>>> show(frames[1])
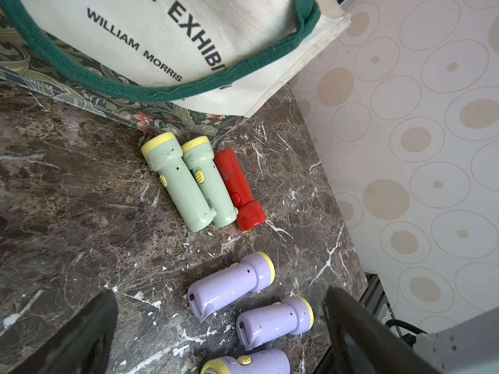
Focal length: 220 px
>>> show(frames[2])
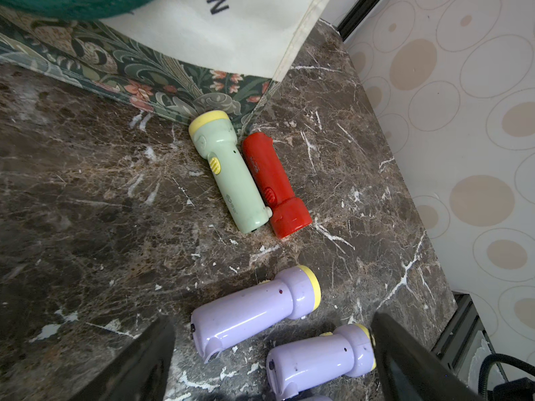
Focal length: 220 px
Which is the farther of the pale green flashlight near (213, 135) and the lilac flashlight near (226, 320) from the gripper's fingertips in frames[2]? The pale green flashlight.
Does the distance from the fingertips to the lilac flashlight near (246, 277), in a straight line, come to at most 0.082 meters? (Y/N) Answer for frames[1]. N.
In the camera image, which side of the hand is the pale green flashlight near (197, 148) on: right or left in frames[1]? Left.
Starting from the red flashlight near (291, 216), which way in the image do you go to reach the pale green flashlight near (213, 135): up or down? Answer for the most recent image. Up.
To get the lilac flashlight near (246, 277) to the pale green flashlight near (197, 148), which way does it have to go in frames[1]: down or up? Up.
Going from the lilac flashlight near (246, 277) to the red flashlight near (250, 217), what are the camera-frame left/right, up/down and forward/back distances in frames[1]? Right 0.012 meters / up 0.062 meters / forward 0.044 meters.
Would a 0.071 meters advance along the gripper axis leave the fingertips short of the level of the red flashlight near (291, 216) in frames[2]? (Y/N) Y.
